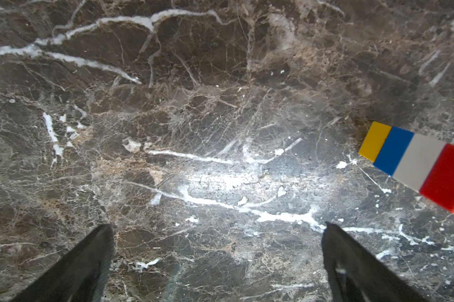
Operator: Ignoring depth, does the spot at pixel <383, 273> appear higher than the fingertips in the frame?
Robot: No
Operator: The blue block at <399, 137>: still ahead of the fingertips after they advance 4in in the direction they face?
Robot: No
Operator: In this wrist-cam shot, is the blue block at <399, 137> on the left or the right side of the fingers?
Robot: Right
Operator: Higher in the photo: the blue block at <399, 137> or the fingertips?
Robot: The blue block at <399, 137>
